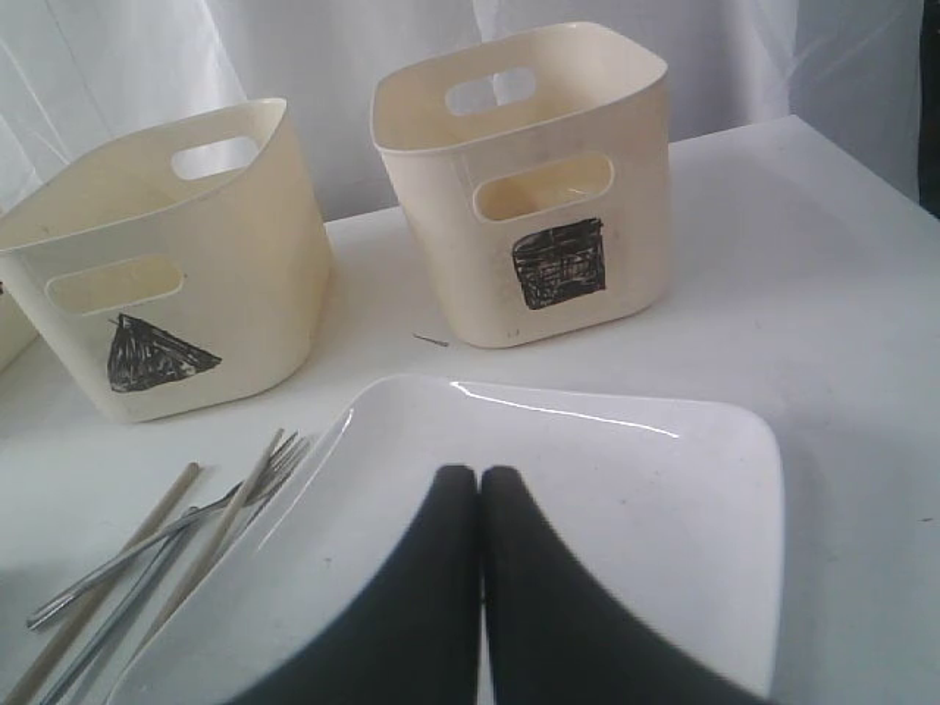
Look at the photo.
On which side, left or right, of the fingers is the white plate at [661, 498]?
right

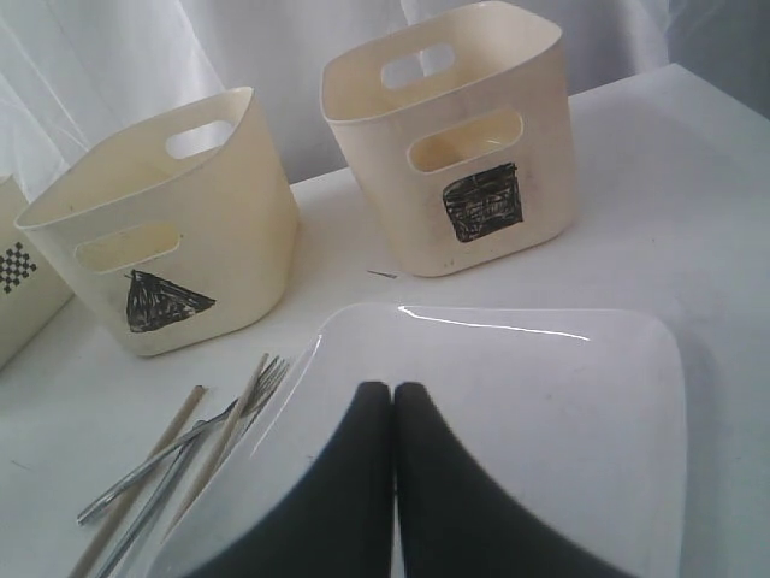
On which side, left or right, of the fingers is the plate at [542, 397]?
right

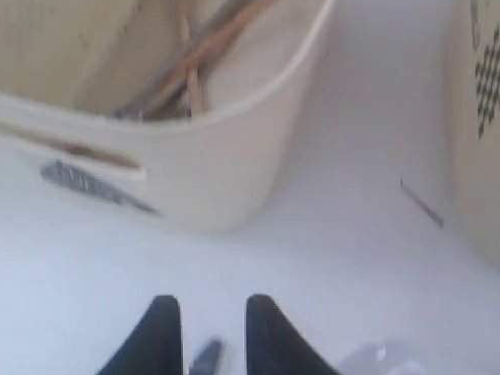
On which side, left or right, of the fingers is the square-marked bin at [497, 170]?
right

